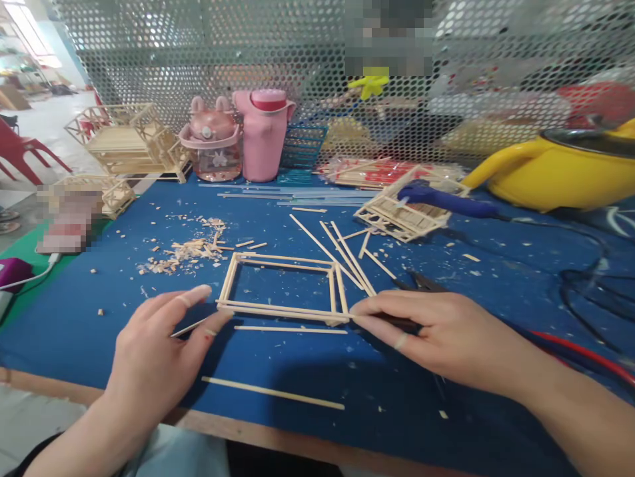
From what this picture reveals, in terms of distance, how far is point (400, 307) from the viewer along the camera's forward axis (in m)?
0.212

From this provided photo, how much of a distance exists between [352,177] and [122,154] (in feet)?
1.692

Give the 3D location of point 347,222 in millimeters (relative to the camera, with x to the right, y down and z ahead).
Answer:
(45, -38, 412)

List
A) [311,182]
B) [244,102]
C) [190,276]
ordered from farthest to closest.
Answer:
[311,182]
[244,102]
[190,276]

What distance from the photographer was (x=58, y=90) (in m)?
2.643

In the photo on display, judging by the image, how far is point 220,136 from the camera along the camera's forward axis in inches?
13.64

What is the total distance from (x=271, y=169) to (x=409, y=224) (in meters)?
0.284

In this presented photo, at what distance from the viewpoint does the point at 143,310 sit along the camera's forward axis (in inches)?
5.62

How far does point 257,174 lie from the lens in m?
0.437

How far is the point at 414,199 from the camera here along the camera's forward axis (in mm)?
380

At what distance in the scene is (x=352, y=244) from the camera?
0.369 m

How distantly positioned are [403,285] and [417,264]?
5.9cm

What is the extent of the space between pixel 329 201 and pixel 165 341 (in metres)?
0.401

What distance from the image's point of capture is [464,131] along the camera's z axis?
648mm

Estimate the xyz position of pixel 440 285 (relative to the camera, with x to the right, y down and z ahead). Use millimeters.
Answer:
(143, 80, 351)

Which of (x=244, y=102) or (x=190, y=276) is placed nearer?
(x=190, y=276)

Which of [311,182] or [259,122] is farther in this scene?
[311,182]

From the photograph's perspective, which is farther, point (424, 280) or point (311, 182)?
point (311, 182)

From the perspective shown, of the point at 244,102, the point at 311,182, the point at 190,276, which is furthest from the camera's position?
the point at 311,182

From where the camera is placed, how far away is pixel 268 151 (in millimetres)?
398

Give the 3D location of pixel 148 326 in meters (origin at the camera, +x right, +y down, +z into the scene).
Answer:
(-0.124, 0.091, 0.127)

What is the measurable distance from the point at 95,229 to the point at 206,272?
24.4 cm

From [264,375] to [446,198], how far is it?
0.371 m
